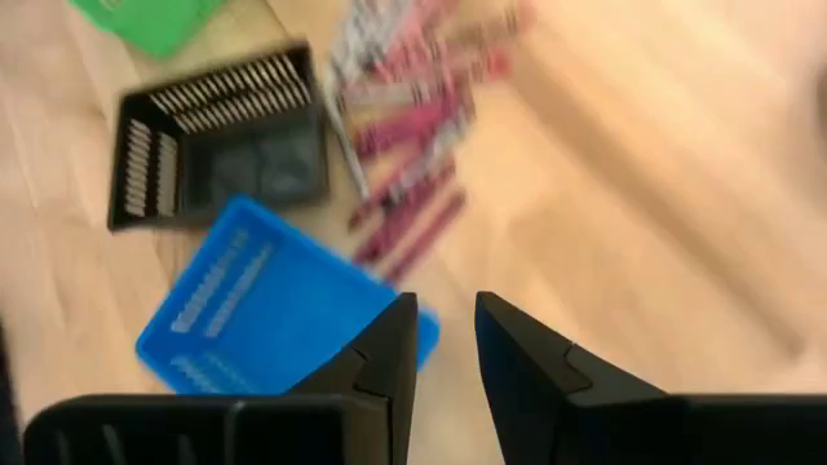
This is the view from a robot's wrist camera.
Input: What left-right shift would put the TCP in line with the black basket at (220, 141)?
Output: 170 millimeters left
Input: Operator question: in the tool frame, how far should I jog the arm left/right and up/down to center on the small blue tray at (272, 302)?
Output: 110 millimeters left, then 92 millimeters down
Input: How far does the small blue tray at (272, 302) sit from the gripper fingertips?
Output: 217 millimeters
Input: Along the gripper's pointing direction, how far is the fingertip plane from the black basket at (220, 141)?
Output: 255 millimeters
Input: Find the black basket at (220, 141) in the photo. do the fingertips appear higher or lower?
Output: lower
